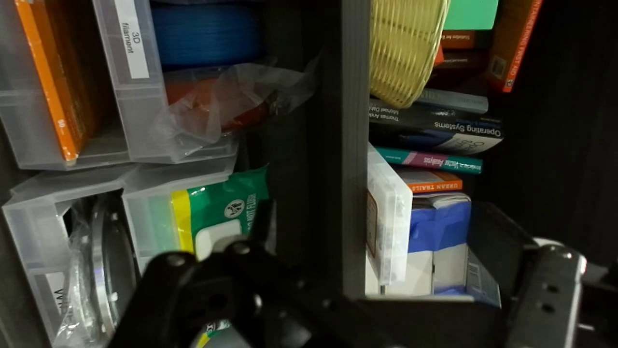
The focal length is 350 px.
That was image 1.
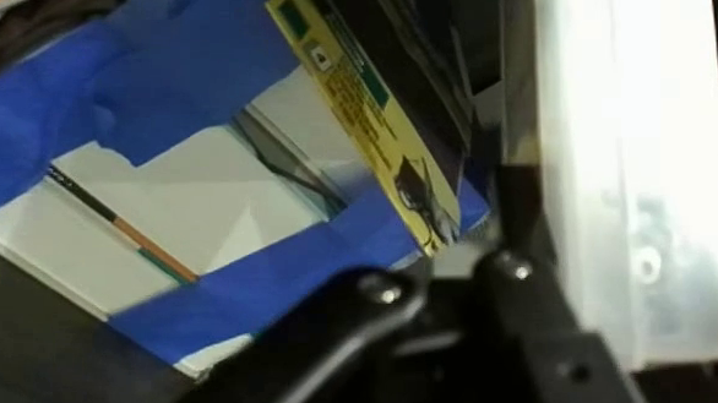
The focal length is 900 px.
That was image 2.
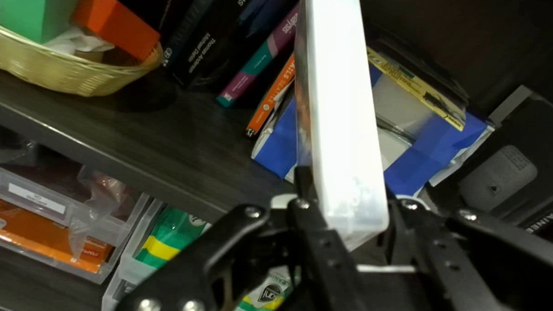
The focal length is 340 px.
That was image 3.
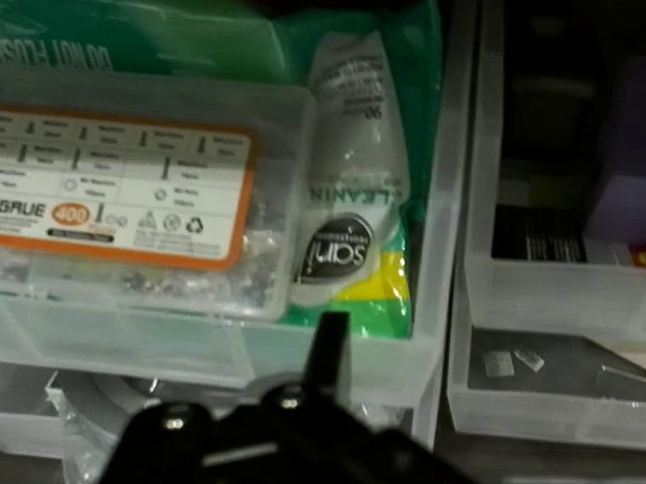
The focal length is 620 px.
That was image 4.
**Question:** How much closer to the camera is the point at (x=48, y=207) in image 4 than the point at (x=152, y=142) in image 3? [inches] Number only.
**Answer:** 2.4

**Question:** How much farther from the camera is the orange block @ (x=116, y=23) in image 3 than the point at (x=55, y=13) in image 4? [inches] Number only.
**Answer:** 1.8

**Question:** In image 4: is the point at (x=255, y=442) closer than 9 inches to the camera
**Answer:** Yes.

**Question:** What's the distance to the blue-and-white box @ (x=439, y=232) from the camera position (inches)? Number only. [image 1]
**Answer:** 19.5

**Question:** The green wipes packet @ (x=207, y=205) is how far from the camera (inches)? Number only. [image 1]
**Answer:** 17.3

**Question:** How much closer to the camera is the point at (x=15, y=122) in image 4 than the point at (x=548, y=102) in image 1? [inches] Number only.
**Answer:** 7.9

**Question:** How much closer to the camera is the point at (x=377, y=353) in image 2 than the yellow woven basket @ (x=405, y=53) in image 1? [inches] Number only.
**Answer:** 8.9

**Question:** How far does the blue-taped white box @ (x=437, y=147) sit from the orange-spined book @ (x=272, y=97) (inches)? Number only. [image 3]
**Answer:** 7.8

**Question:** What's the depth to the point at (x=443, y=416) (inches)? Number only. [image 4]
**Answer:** 17.0

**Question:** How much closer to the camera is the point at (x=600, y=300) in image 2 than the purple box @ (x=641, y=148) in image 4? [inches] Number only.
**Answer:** 7.0

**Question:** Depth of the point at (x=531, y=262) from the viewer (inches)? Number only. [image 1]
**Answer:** 4.5

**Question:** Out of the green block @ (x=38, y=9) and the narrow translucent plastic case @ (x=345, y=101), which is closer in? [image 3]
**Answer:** narrow translucent plastic case

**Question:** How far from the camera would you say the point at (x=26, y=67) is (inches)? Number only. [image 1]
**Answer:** 14.0

